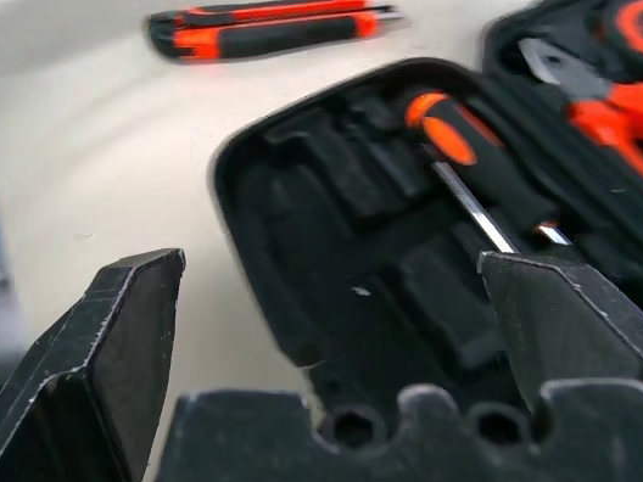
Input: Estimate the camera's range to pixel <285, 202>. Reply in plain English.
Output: Estimated at 21.8 cm.
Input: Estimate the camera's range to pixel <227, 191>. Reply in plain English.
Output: Estimated at 21.0 cm.
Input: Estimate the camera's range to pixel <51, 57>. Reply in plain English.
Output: Estimated at 29.7 cm.
